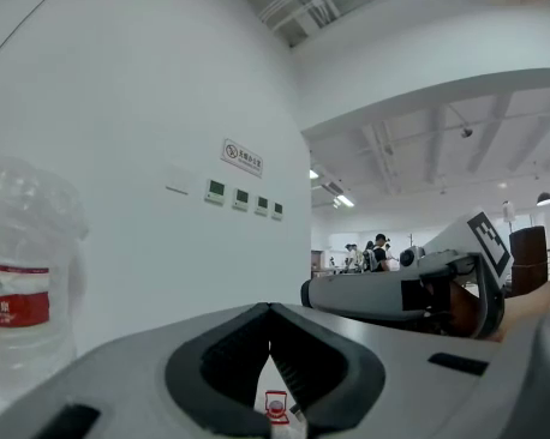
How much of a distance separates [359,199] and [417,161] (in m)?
2.12

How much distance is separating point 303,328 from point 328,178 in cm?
501.8

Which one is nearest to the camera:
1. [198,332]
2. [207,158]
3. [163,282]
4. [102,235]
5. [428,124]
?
[198,332]

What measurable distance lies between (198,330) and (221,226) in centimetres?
67.0

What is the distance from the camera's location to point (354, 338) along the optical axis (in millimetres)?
67

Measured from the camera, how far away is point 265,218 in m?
0.93

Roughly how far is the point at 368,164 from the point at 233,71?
14.261 feet

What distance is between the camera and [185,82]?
61.7 cm

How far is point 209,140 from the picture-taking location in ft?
2.31

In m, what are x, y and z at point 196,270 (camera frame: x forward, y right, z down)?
(0.609, -0.283, 0.186)

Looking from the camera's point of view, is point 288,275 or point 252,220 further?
point 288,275

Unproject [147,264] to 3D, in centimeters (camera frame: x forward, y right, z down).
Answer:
(48.1, -39.4, 14.1)

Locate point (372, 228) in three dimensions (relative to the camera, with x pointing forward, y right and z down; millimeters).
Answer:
(5461, 3152, 296)

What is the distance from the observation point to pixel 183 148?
24.00 inches

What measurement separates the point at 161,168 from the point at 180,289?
0.42m

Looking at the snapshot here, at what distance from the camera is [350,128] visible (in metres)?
1.29

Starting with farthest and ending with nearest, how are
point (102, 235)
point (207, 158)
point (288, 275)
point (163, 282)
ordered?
point (288, 275) → point (207, 158) → point (163, 282) → point (102, 235)

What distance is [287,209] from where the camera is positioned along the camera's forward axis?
42.72 inches

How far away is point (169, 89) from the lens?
0.56 meters

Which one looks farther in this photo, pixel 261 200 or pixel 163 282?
pixel 261 200

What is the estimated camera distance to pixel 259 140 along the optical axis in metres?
0.96

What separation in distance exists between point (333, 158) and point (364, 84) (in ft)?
10.62

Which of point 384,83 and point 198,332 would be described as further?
point 384,83
